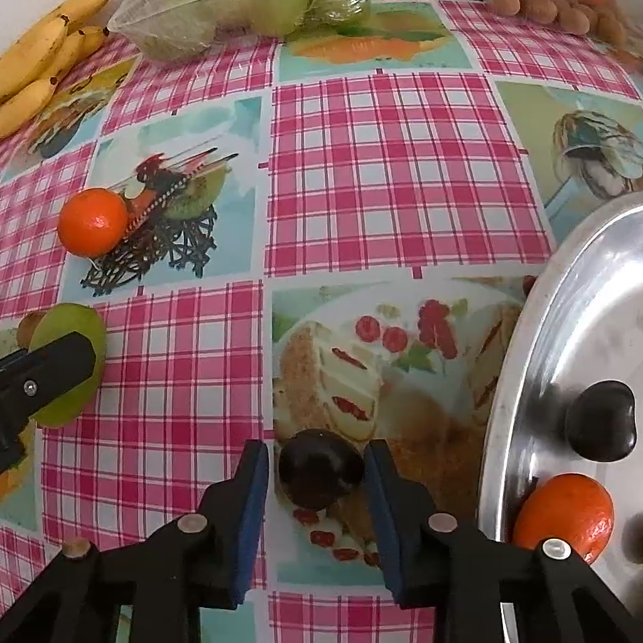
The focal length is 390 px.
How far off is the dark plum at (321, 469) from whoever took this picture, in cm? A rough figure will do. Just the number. 12
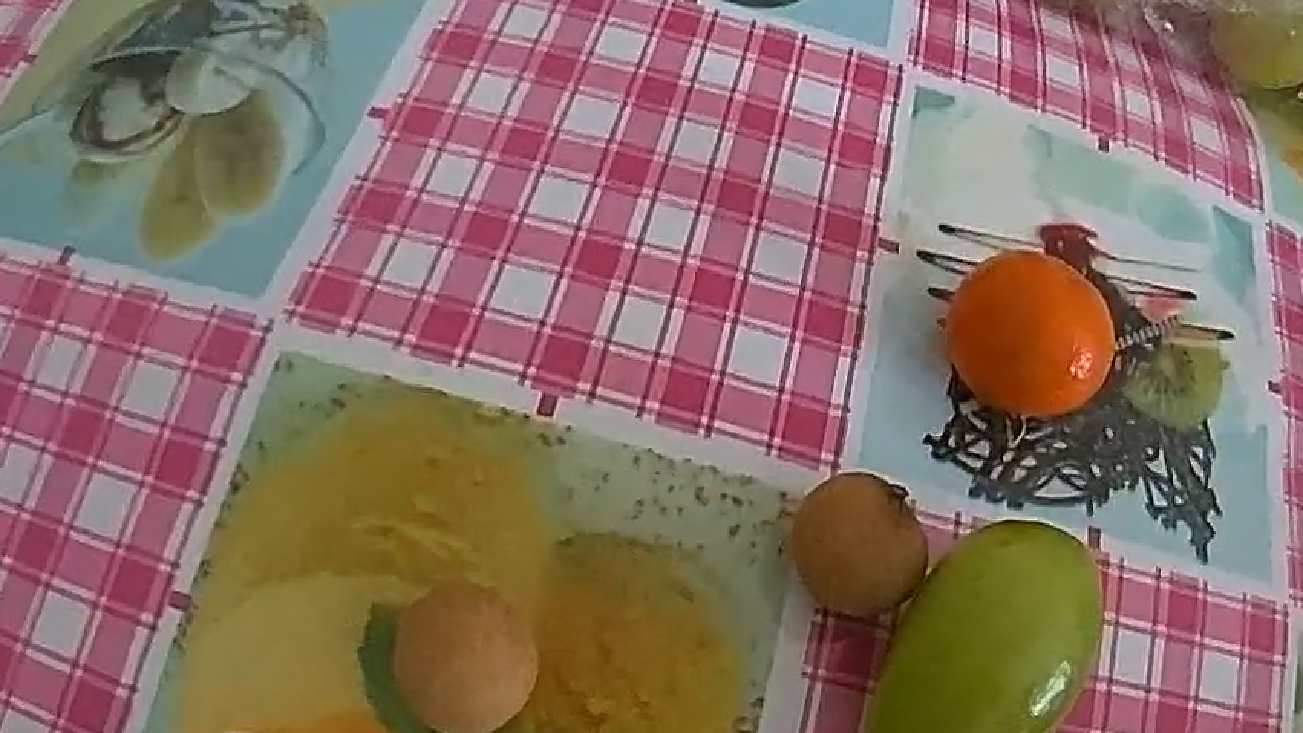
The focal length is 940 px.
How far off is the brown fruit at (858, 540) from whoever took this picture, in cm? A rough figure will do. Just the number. 17
